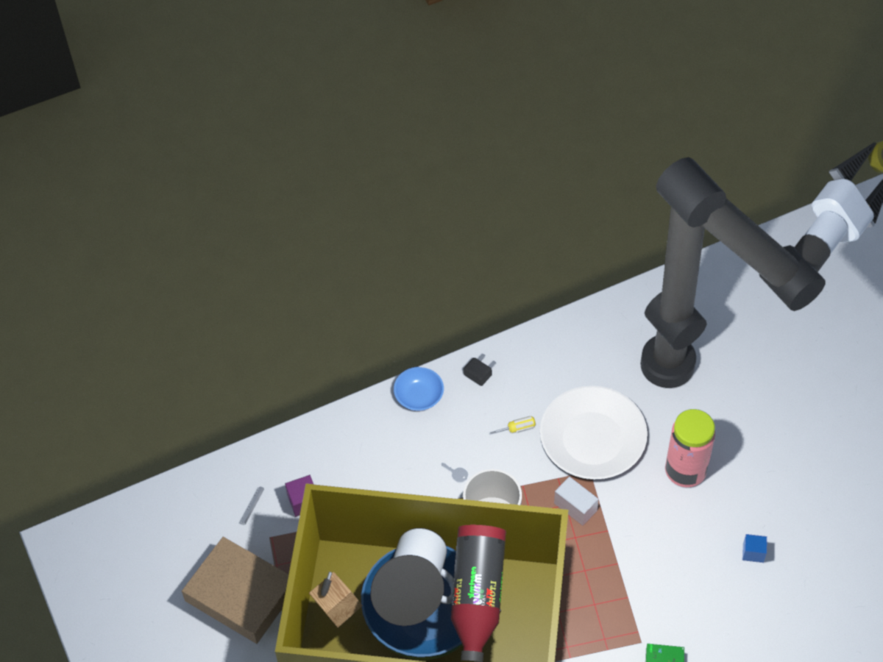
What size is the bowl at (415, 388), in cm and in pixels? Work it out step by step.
Physical size ≈ 7.9 cm
Edges: (394, 388), (443, 388)
Apparent size = 443 - 394 = 49 px
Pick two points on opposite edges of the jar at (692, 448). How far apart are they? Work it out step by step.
Physical size ≈ 6.4 cm
Edges: (668, 443), (711, 452)
Apparent size = √((711 - 668)² + (452 - 443)²) = 44 px
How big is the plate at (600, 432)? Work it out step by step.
Physical size ≈ 16.5 cm
Edges: (540, 432), (646, 432)
Apparent size = 646 - 540 = 106 px
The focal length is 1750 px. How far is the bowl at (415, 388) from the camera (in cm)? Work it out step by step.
Distance from the camera = focal length × physical size / apparent size = 1750 × 7.9 / 49 = 282.1 cm
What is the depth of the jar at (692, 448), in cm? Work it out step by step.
Distance from the camera = focal length × physical size / apparent size = 1750 × 6.4 / 44 = 254.5 cm
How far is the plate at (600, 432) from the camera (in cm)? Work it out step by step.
Distance from the camera = focal length × physical size / apparent size = 1750 × 16.5 / 106 = 272.4 cm
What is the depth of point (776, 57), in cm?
408.8
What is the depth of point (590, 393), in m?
2.777
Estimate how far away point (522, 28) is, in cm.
415.1
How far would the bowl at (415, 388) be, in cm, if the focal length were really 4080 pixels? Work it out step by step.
Distance from the camera = focal length × physical size / apparent size = 4080 × 7.9 / 49 = 657.8 cm
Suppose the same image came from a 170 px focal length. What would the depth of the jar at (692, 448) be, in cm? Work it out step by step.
Distance from the camera = focal length × physical size / apparent size = 170 × 6.4 / 44 = 24.7 cm
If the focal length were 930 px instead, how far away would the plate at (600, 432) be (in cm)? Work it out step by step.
Distance from the camera = focal length × physical size / apparent size = 930 × 16.5 / 106 = 144.8 cm
